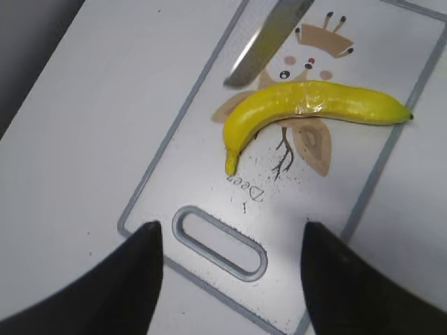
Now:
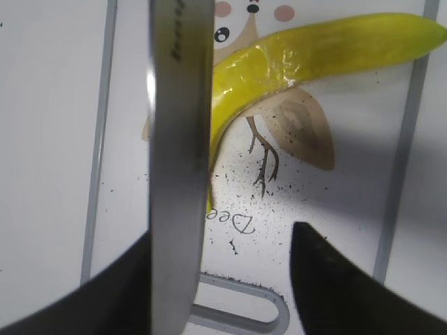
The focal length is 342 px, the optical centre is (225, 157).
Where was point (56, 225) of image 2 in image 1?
[128, 159]
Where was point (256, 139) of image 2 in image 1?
[283, 142]
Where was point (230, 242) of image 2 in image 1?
[243, 203]
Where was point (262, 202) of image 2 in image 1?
[273, 183]
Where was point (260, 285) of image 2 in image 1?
[253, 239]
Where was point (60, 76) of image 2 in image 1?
[173, 68]
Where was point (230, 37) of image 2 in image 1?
[288, 78]
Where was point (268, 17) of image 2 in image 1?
[316, 74]
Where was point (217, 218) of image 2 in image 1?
[240, 185]
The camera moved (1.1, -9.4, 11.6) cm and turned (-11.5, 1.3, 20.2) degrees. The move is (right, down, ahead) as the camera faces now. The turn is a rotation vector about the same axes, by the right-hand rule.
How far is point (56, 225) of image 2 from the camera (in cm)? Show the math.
Match in image 1: (128, 159)
Lens distortion: small
With the camera's turn undone = (128, 159) rotated by (11.5, -1.3, -20.2) degrees = (113, 126)
Shift in y = 126 − 225 = -99 px
Pixels from centre = 126 − 157 = -31 px
Depth = (focal length × move down − pixels from centre × move ahead) / shift = (342 × (-9.4) − (-31) × 11.6) / (-99) = (-3214.8 − (-359.6)) / (-99) = -2855.2 / (-99) = 28.8 cm
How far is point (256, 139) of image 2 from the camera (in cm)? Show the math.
Match in image 1: (283, 142)
Lens distortion: small
With the camera's turn undone = (283, 142) rotated by (11.5, -1.3, -20.2) degrees = (256, 55)
Shift in y = 55 − 139 = -84 px
Pixels from centre = 55 − 157 = -102 px
Depth = (focal length × move down − pixels from centre × move ahead) / shift = (342 × (-9.4) − (-102) × 11.6) / (-84) = (-3214.8 − (-1183.2)) / (-84) = -2031.6 / (-84) = 24.2 cm
